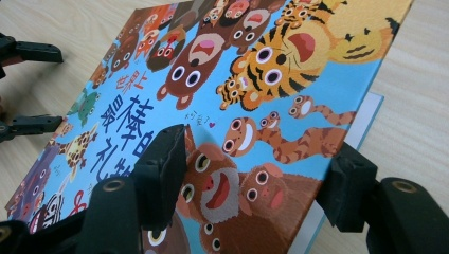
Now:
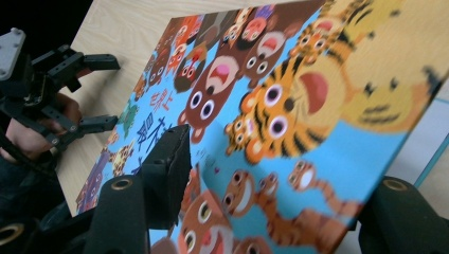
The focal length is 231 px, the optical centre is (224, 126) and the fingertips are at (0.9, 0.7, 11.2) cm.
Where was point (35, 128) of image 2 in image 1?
out of view
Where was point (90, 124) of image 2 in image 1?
[25, 124]
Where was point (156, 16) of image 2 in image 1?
[119, 10]
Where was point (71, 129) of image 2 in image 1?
[0, 129]
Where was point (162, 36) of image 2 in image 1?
[125, 26]
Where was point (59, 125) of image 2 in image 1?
out of view
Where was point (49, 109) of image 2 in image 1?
out of view
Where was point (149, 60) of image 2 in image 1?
[110, 49]
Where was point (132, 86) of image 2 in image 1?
[85, 77]
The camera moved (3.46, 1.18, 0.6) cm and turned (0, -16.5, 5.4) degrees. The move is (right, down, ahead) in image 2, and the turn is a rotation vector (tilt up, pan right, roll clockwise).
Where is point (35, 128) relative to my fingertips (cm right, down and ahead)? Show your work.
In image 1: out of view, so can't triangulate
Depth ≈ 25.0 cm
Right of the camera ≈ -20.7 cm
Down from the camera ≈ 0.2 cm
Offset = (right, down, depth) − fingertips = (-20.7, 0.2, 25.0) − (0.9, 0.7, 11.2) = (-21.6, -0.5, 13.8) cm
Between the fingers? no
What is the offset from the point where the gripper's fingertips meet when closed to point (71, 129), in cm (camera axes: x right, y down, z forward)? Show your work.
In image 1: (0, 129)
Lens distortion: small
Corrected for the turn = (0, 129) rotated by (0, 16.5, -5.4) degrees = (104, 143)
Shift in x = 104 − 71 = 33 px
Pixels from centre = 104 − 224 = -120 px
Depth = (focal length × move right − pixels from centre × move ahead) ÷ shift = (231 × 3.46 − (-120) × 0.6) ÷ 33 = (799.26 − (-72)) ÷ 33 = 871.26 ÷ 33 = 26.4 cm
Right of the camera = (x − centre x) × depth ÷ focal length = (71 − 224) × 26.4 ÷ 231 = -17.5 cm
Down from the camera = (y − centre y) × depth ÷ focal length = (129 − 126) × 26.4 ÷ 231 = 0.3 cm
Offset = (right, down, depth) − fingertips = (-17.5, 0.3, 26.4) − (0.9, 0.7, 11.2) = (-18.4, -0.4, 15.2) cm
Between the fingers? no
